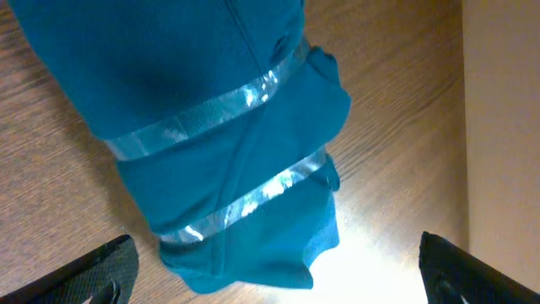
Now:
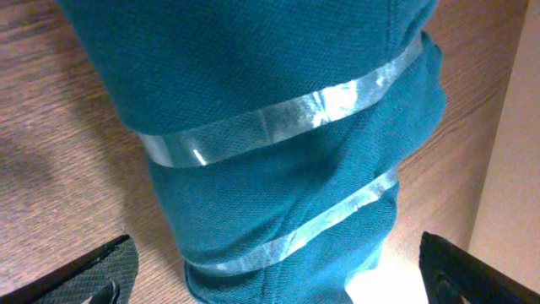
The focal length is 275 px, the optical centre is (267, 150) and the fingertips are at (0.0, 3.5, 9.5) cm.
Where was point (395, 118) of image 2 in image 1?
[295, 113]
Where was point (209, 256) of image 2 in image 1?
[166, 226]
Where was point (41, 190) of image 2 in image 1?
[49, 190]
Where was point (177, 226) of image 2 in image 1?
[140, 206]
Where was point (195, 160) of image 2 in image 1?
[140, 154]
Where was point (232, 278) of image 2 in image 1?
[189, 245]
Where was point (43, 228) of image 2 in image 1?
[53, 218]
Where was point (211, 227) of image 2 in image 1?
[162, 203]
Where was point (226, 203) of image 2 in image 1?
[169, 183]
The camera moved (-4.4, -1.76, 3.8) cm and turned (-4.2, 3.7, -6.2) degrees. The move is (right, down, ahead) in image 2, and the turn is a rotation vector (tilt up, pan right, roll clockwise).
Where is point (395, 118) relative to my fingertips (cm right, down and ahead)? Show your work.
In image 1: (295, 113)
Lens distortion: small
Corrected for the turn = (295, 113) rotated by (4.2, -3.7, 6.2) degrees = (282, 95)
Parallax in x = 282 - 395 = -113 px
Pixels from centre = 282 - 267 = 15 px
Depth = (focal length × move right - pixels from centre × move ahead) / parallax = (275 × (-4.4) - 15 × 3.8) / (-113) = (-1210 - 57) / (-113) = -1267 / (-113) = 11.2 cm
Right of the camera = (x - centre x) × depth / focal length = (395 - 267) × 11.2 / 275 = 5.2 cm
Down from the camera = (y - centre y) × depth / focal length = (118 - 150) × 11.2 / 275 = -1.3 cm
Offset = (right, down, depth) - fingertips = (5.2, -1.3, 11.2) - (0.0, 3.5, 9.5) = (5.2, -4.8, 1.7) cm
Would closing now pinch that exact spot? no
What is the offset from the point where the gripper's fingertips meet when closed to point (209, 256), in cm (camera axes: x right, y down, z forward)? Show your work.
In image 1: (166, 226)
Lens distortion: small
Corrected for the turn = (166, 226) rotated by (4.2, -3.7, 6.2) degrees = (140, 194)
Parallax in x = 140 - 209 = -69 px
Pixels from centre = 140 - 267 = -127 px
Depth = (focal length × move right - pixels from centre × move ahead) / parallax = (275 × (-4.4) - (-127) × 3.8) / (-69) = (-1210 - (-482.6)) / (-69) = -727.4 / (-69) = 10.5 cm
Right of the camera = (x - centre x) × depth / focal length = (209 - 267) × 10.5 / 275 = -2.2 cm
Down from the camera = (y - centre y) × depth / focal length = (256 - 150) × 10.5 / 275 = 4.0 cm
Offset = (right, down, depth) - fingertips = (-2.2, 4.0, 10.5) - (0.0, 3.5, 9.5) = (-2.2, 0.5, 1.0) cm
Would closing now pinch that exact spot? maybe
